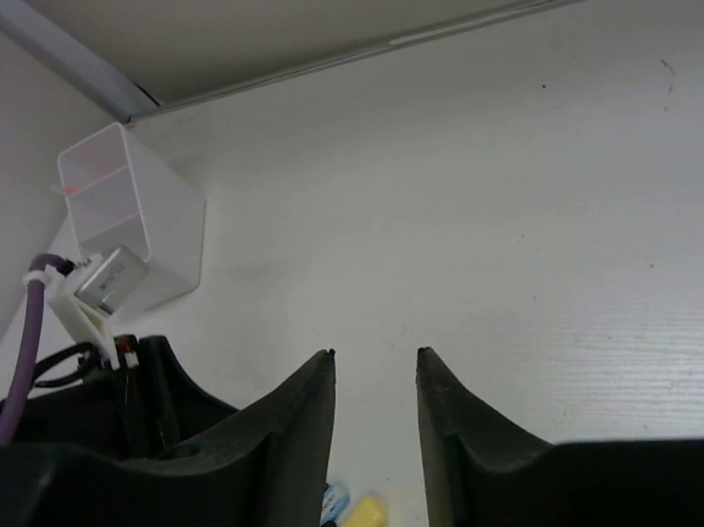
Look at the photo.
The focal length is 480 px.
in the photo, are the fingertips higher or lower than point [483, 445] In the photo, the fingertips appear higher than point [483, 445].
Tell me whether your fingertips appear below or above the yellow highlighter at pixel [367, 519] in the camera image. The fingertips appear above the yellow highlighter at pixel [367, 519] in the camera image.
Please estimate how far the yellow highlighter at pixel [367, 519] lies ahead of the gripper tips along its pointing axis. Projected onto the approach axis, the distance from the fingertips to the yellow highlighter at pixel [367, 519] comes to 1.8 centimeters.
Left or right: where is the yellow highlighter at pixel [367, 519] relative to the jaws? With respect to the fingers, the yellow highlighter at pixel [367, 519] is located on the left.
